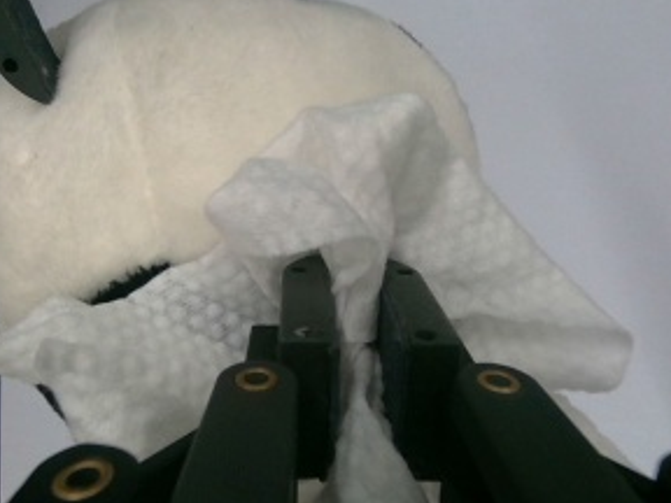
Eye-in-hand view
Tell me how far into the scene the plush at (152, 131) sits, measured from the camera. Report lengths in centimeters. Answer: 13.2 cm.
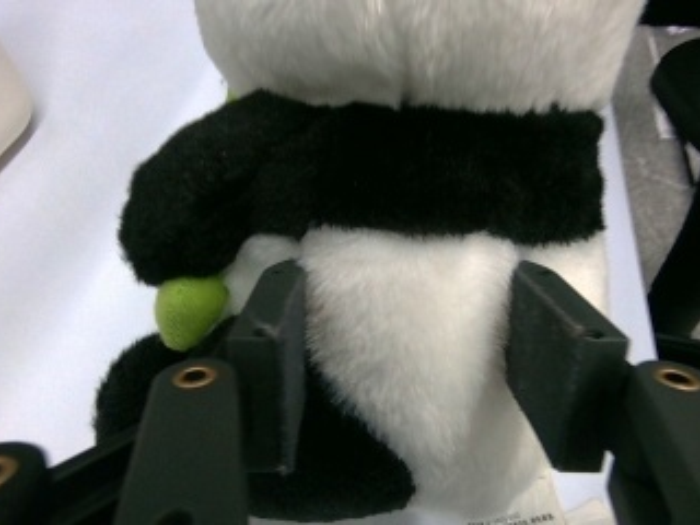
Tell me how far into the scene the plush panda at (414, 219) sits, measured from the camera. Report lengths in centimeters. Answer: 11.3 cm.
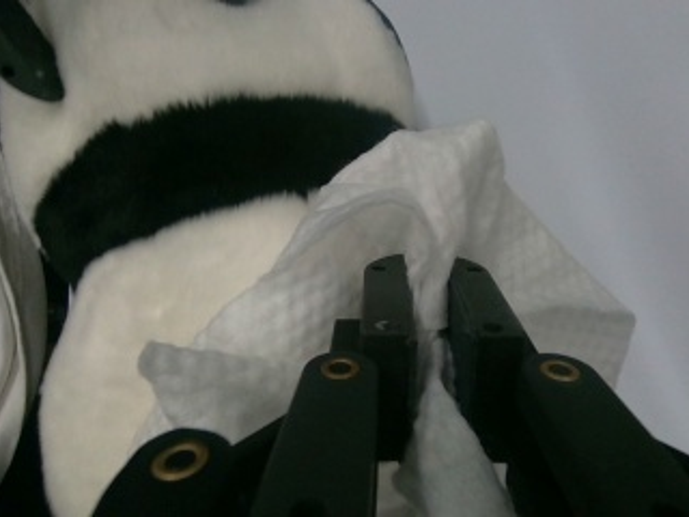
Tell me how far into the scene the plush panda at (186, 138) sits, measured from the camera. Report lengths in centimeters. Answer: 13.2 cm.
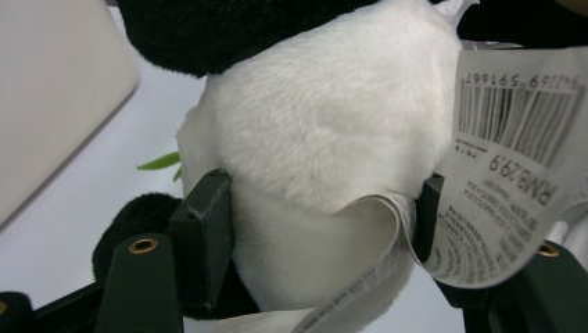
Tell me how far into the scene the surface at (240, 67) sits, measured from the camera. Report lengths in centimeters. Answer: 9.8 cm.
